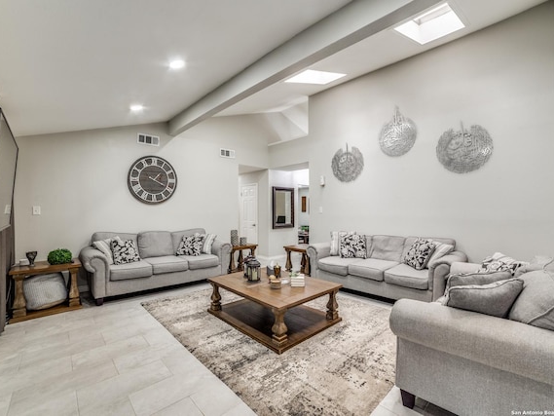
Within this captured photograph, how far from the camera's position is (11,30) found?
1532 millimetres

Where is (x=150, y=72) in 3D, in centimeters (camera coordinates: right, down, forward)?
(-116, -125, 257)

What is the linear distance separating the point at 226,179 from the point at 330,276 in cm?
313

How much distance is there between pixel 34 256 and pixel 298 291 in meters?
3.33

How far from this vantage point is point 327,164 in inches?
206

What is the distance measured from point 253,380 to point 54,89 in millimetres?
2857

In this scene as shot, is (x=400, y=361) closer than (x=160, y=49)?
Yes

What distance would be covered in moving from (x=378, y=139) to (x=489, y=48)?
5.67 feet

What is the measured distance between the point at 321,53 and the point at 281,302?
216 cm

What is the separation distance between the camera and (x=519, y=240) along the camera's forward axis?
125 inches

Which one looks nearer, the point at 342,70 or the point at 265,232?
the point at 342,70

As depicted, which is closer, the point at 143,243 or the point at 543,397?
the point at 543,397

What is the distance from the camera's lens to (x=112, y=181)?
4567 mm

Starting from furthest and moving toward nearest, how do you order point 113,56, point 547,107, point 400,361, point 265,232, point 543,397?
point 265,232 > point 547,107 > point 113,56 > point 400,361 > point 543,397

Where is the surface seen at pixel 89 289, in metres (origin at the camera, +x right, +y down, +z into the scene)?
(-2.74, 1.20, 4.09)

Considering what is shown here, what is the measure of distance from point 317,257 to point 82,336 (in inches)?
119

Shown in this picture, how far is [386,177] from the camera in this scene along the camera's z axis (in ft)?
14.5

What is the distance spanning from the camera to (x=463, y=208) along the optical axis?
359cm

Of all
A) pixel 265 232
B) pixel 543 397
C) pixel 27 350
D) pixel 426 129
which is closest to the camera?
pixel 543 397

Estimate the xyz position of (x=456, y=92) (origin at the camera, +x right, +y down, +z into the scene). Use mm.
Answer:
(2425, -1565, 3665)

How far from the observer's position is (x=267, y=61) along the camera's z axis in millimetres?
2685

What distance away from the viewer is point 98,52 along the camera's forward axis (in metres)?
1.97

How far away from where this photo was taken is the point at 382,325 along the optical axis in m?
2.86
